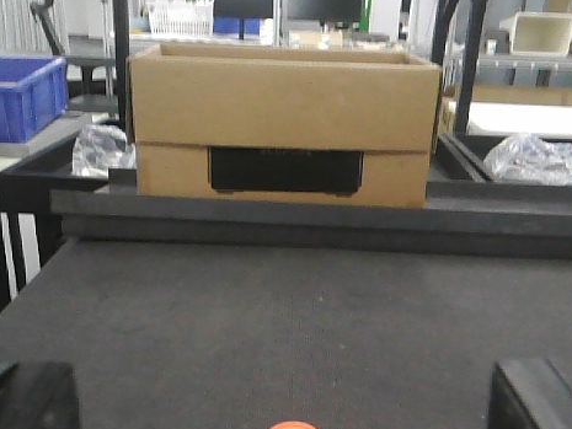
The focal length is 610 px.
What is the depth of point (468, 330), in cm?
76.3
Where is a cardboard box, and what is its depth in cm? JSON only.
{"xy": [294, 108], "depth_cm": 91.3}
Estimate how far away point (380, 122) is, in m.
0.931
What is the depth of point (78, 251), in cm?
94.2
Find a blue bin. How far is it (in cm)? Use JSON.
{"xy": [6, 97], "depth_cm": 147.6}
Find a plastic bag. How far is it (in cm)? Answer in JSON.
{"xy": [523, 157], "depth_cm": 168.8}
